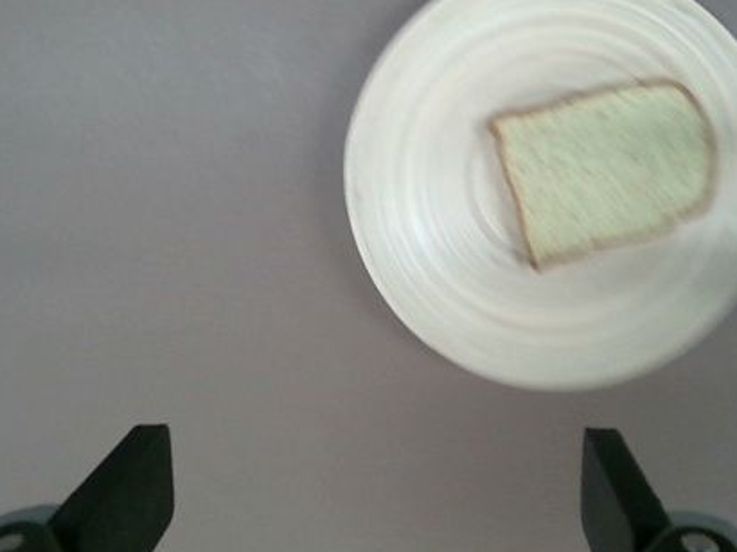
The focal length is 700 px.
| the bread near (608,166) vertical misalignment, end effector frame (inches; count up as positive) | +2.4 |
| the plate near (525,35) up/down offset (gripper frame) (inches; use signs: + is up) | +6.0 |
| the bread near (608,166) lateral side relative to the gripper | right |
| sensor-to-plate near (525,35) distance (inches) | 19.4 |
| approach-axis distance from the jaw tips to the bread near (608,166) (inches) | 13.3 |
